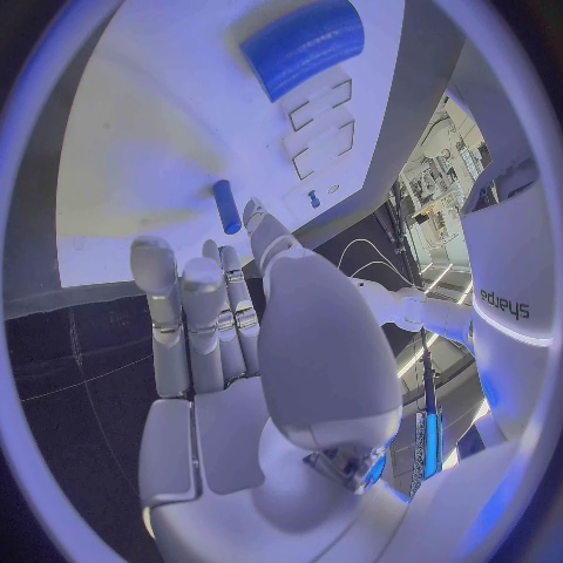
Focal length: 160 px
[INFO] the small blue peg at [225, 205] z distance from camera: 5.0 inches
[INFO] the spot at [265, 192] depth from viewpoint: 7.4 inches
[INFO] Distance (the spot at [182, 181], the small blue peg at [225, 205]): 1.7 inches
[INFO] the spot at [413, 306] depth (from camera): 15.3 inches
